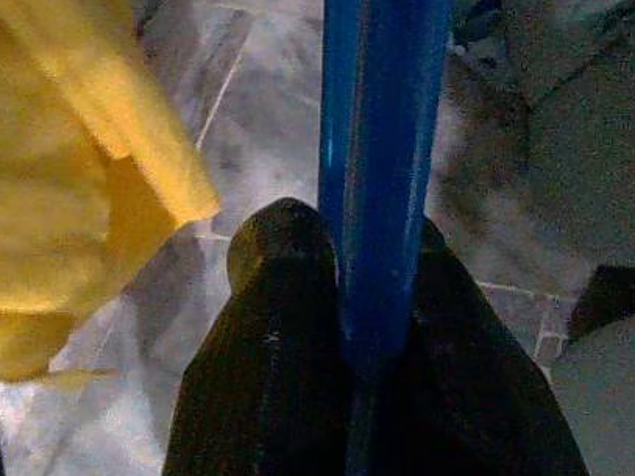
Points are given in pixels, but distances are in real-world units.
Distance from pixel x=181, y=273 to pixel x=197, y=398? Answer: Best guess: 66.7 cm.
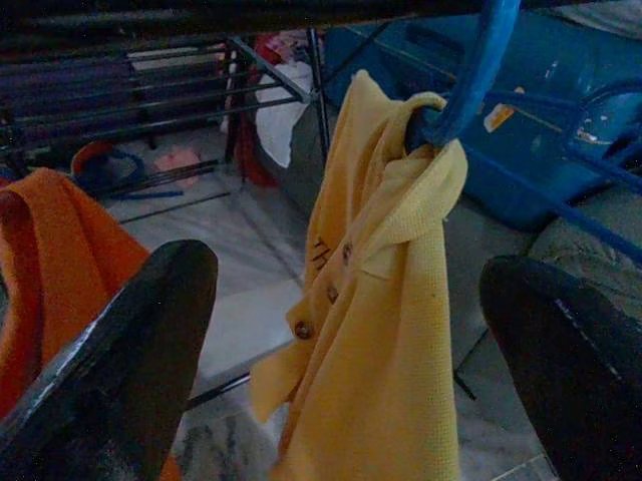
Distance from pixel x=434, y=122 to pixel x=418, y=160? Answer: Best guess: 1.5 cm.
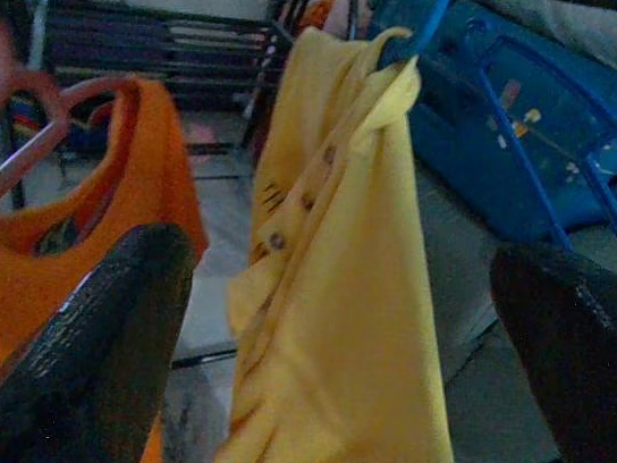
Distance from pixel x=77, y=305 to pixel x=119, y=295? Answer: Best guess: 0.6 cm.
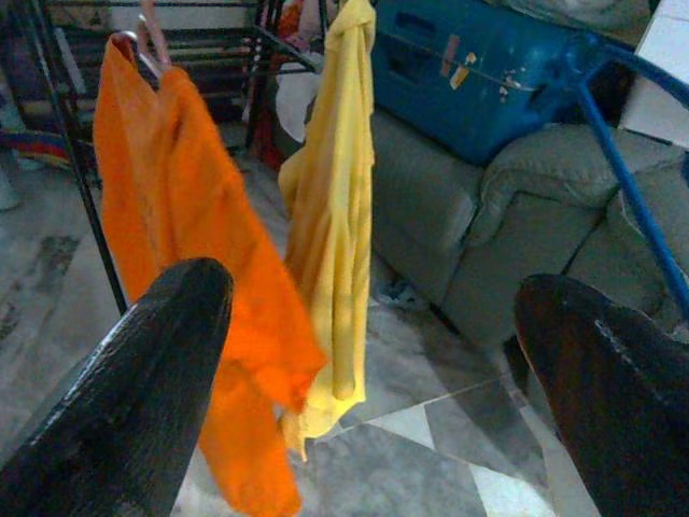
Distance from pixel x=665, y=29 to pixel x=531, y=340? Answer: Best guess: 82.2 cm.
